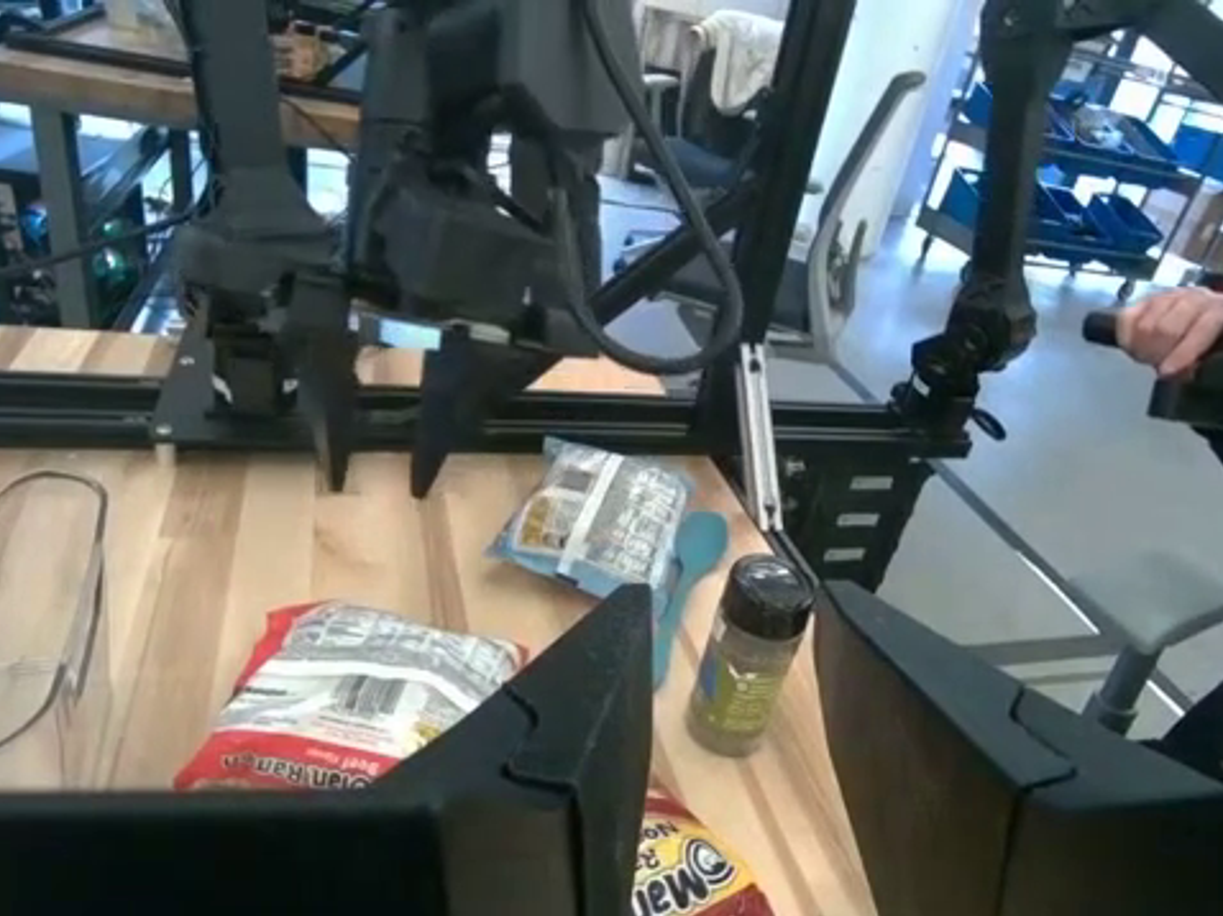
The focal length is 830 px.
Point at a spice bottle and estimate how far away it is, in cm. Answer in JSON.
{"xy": [763, 612], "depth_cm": 39.9}
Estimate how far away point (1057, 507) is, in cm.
255.8
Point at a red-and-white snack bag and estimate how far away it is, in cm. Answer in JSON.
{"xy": [362, 679], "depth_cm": 38.1}
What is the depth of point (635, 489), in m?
0.570
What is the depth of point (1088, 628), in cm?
205.1
